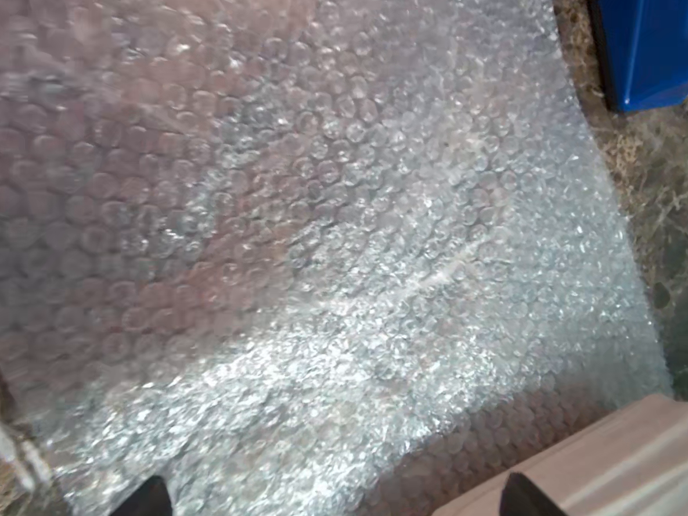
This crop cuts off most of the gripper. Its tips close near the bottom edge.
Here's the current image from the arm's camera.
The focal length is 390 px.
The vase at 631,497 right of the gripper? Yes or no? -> Yes.
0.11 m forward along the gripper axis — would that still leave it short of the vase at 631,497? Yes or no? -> No.
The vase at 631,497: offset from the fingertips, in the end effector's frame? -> Right: 0.129 m, down: 0.069 m, forward: 0.047 m.
